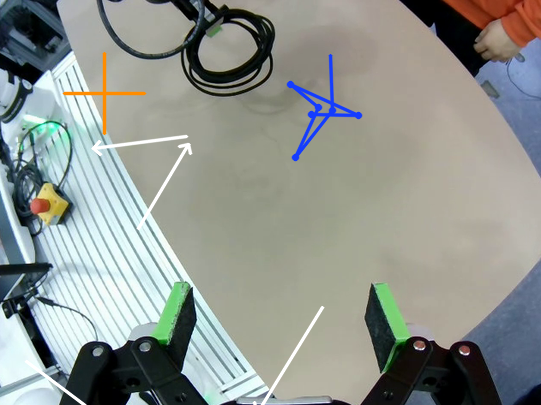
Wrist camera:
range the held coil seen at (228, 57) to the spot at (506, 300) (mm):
1568
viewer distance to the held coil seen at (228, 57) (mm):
497
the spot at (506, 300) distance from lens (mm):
1156
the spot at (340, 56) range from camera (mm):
472
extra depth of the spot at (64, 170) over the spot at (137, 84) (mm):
172
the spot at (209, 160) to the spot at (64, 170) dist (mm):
488
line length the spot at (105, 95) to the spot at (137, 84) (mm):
76
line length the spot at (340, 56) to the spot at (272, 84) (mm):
123
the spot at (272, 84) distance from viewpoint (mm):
481
